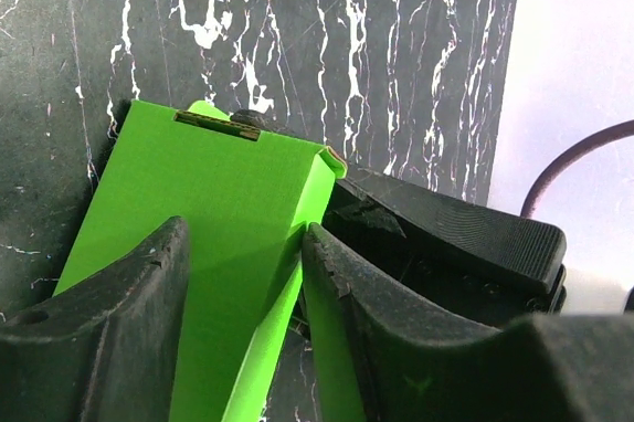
Question: How far ahead, along the approach direction, is the box located at (x=218, y=172) from the gripper fingers? Reply in plain English.
Answer: 1.6 cm from the fingertips.

